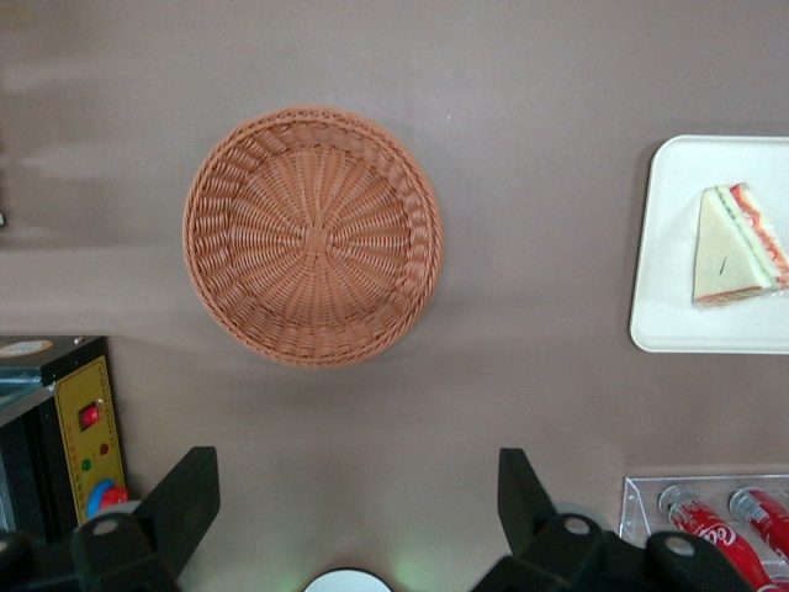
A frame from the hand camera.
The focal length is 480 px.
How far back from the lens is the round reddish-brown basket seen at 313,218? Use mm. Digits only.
570
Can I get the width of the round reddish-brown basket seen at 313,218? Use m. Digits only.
0.289
